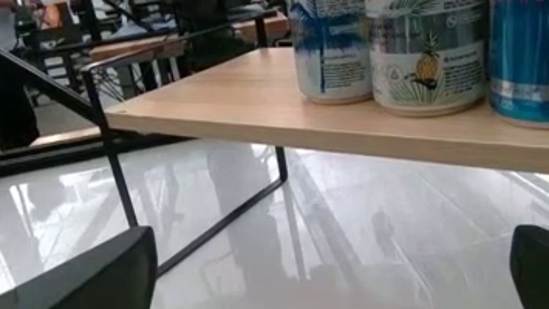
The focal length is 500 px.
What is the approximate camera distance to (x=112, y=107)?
0.372 m

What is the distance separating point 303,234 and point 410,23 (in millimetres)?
262

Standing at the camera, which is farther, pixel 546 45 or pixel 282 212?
pixel 282 212

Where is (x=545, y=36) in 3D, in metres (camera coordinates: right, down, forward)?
(0.107, -0.047, 0.196)

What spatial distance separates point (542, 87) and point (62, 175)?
65.0cm

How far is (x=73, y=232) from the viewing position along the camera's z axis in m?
0.536

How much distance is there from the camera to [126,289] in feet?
0.294

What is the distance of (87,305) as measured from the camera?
7.6 cm

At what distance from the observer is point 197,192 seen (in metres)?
0.572

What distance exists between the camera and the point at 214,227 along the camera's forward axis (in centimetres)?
48.6

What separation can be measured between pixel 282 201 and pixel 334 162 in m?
0.098

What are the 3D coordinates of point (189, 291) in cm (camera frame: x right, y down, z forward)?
(-6.9, 11.2, 40.4)

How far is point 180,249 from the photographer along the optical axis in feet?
1.527

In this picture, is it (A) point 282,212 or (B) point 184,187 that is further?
(B) point 184,187

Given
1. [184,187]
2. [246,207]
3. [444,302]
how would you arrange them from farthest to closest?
1. [184,187]
2. [246,207]
3. [444,302]

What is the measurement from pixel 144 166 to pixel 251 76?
33.7cm

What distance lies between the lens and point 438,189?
485 millimetres

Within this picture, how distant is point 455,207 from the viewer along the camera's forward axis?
451mm

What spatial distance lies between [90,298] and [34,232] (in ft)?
1.753

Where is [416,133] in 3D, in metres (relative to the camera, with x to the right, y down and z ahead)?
(0.065, -0.009, 0.228)

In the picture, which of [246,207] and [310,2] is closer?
[310,2]

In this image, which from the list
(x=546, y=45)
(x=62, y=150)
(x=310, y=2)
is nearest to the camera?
(x=546, y=45)

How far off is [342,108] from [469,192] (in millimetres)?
247
